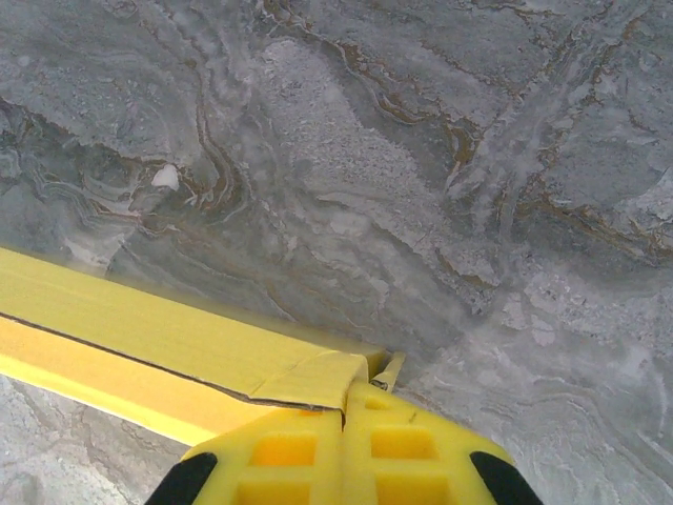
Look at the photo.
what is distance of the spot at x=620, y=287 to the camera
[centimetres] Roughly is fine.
22 cm or so.

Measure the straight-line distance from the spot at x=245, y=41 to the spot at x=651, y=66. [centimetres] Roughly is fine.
It comes to 27 cm.

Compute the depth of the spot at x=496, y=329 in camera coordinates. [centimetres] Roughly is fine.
23 cm or so.

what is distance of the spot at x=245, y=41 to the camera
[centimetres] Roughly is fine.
Approximately 30 cm.

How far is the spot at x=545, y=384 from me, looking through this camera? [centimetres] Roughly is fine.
That's 22 cm.

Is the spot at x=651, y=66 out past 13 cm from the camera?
yep

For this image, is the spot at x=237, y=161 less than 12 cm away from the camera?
nope

